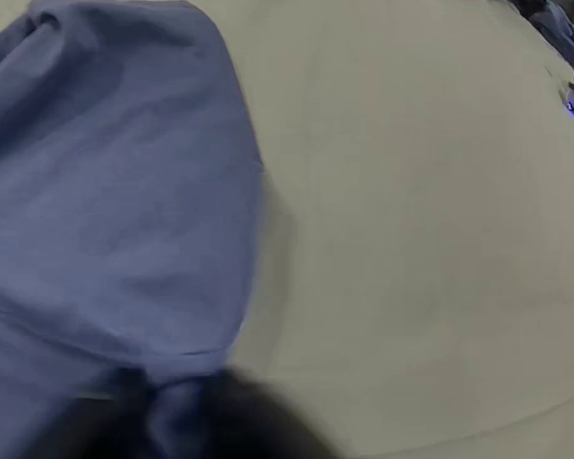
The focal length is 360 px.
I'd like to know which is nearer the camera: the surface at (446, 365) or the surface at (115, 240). surface at (115, 240)
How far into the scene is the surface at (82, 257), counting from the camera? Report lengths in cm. 10.0
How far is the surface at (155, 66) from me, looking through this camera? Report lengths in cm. 13.3
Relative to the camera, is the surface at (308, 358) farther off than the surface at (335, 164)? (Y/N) N
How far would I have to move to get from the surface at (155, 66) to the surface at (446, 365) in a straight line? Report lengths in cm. 17.3
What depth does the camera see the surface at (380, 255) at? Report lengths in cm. 14.7
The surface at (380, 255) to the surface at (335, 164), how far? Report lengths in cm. 4.5
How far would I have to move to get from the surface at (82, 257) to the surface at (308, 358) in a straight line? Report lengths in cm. 8.3
